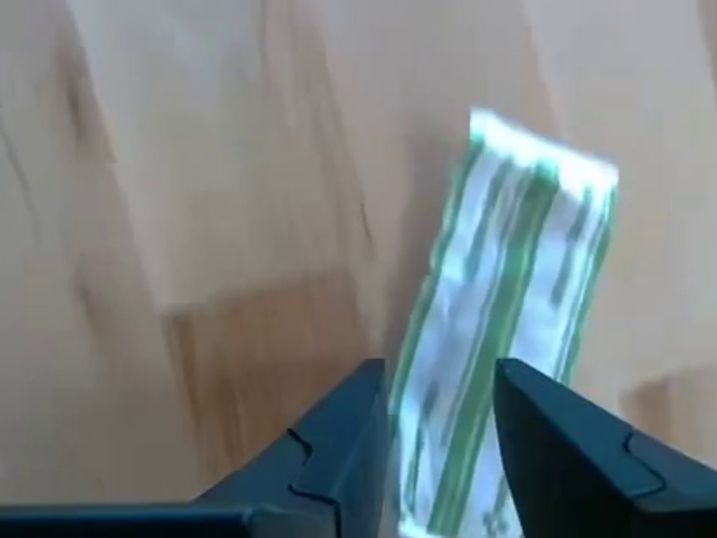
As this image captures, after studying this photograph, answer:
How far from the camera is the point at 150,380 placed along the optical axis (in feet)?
0.36

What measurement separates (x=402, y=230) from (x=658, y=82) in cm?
7.2

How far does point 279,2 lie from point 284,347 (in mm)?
70

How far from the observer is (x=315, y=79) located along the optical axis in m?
0.12

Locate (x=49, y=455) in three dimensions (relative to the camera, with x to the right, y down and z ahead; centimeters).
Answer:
(-5.8, 3.5, 10.8)

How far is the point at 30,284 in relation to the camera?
0.11 meters

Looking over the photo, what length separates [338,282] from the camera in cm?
11.7

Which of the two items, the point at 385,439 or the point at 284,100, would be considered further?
the point at 284,100

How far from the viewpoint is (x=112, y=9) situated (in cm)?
11.1

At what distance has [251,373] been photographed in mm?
114

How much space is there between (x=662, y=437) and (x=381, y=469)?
0.08m

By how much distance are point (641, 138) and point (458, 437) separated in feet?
0.27

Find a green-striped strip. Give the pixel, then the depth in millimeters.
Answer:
(505, 324), 117 millimeters

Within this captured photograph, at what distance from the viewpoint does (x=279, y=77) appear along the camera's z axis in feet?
0.38

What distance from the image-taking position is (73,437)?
0.11 metres

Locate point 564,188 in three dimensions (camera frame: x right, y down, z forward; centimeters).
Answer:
(4.4, -1.7, 11.8)
